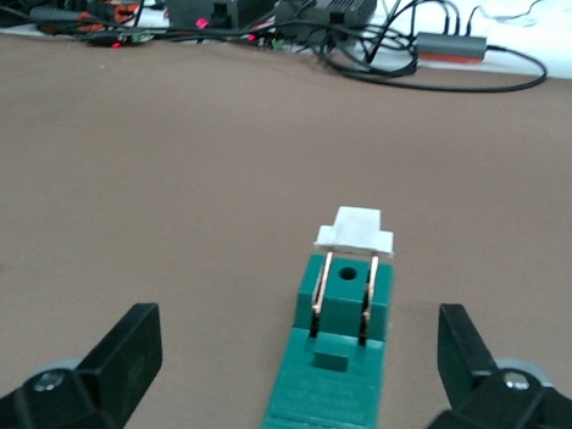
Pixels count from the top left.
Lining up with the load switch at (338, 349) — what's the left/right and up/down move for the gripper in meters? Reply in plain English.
About 0.010 m right and 0.021 m down.
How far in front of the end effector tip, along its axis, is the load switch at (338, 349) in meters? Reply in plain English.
Roughly 0.032 m ahead of the tips.
